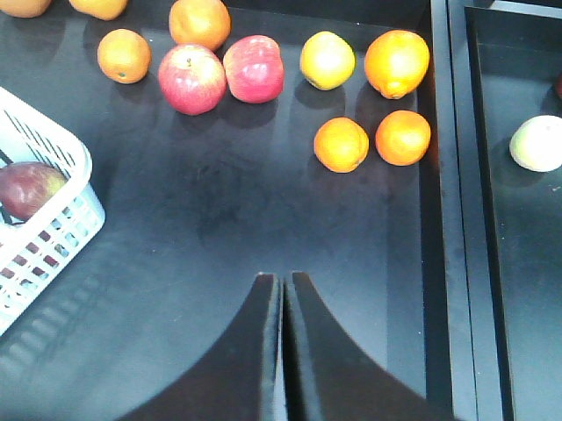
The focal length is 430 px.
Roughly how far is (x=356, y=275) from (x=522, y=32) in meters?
0.505

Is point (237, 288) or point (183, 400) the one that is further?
point (237, 288)

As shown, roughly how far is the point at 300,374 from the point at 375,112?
0.635 meters

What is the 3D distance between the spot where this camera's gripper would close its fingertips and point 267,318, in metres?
0.030

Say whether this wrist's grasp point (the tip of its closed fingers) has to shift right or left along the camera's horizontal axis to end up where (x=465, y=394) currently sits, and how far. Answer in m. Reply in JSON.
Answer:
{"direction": "right", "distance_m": 0.181}

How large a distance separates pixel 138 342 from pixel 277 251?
0.198m

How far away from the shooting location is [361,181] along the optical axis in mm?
620

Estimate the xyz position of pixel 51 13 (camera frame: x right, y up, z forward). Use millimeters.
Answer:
(-392, 309, 740)

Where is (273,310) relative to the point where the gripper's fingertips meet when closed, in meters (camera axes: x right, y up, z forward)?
(-0.002, 0.005, -0.025)

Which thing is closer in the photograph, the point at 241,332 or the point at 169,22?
the point at 241,332

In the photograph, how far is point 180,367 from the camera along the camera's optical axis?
499mm

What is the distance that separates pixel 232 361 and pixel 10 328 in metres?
0.545

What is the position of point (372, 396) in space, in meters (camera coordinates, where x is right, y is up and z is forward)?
(0.013, -0.029, 0.064)

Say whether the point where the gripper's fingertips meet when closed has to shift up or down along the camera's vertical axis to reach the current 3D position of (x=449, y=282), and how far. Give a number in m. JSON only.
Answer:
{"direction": "down", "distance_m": 0.067}

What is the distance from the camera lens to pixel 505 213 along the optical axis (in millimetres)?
610

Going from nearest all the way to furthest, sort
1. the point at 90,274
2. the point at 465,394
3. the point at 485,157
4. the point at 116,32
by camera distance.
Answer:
1. the point at 465,394
2. the point at 90,274
3. the point at 485,157
4. the point at 116,32

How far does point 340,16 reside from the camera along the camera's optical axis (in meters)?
0.753

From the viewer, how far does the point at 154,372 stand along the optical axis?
1.624 ft

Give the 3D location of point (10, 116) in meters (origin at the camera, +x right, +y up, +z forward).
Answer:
(-0.309, 0.091, 0.496)

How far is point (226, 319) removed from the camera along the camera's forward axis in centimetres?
52.6

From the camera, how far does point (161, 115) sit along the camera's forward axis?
658 mm

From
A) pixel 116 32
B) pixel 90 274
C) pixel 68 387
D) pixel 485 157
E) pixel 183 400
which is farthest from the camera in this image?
pixel 116 32

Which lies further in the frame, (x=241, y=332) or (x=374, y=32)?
(x=374, y=32)

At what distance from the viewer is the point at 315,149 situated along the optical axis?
0.602 metres

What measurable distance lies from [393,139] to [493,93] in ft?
0.795

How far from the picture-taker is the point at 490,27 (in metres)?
0.722

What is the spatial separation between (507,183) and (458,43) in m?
0.222
